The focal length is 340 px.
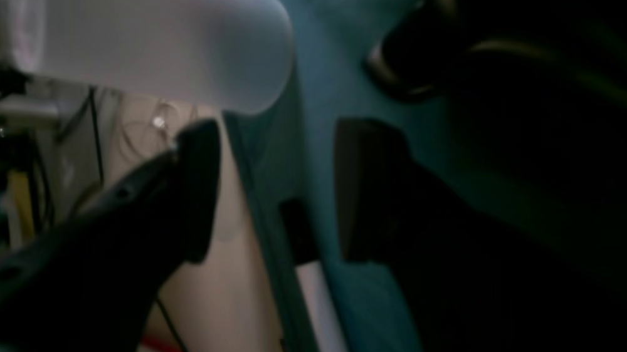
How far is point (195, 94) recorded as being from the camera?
0.190m

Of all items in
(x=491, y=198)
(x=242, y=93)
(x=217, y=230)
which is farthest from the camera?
(x=217, y=230)

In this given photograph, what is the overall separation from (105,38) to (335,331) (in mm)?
201

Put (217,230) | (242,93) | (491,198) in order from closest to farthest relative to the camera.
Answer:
(491,198) < (242,93) < (217,230)

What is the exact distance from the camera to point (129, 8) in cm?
15.6

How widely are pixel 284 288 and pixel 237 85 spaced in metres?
0.142

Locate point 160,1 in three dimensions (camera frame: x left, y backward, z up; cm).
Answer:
(7.7, -16.3, 8.8)

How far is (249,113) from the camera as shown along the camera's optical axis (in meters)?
0.222

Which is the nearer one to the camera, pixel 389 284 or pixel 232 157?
pixel 389 284

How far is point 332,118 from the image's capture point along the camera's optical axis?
0.195 metres

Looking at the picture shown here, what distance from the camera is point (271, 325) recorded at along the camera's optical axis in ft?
0.840

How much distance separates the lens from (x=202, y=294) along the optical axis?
31.7 centimetres

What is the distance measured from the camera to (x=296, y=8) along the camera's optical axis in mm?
202

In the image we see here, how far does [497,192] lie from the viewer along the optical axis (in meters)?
0.147

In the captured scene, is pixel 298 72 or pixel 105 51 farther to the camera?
pixel 298 72

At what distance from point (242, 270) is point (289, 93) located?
0.146 metres

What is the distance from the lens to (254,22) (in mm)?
191

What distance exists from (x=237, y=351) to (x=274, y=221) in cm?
13.1

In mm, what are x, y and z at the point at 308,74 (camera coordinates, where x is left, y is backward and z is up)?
(3, -202, 61)

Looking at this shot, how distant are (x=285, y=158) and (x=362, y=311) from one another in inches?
4.08

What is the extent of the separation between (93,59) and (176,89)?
0.042 meters

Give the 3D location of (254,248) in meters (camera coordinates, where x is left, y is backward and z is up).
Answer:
(0.046, -0.259, -0.056)
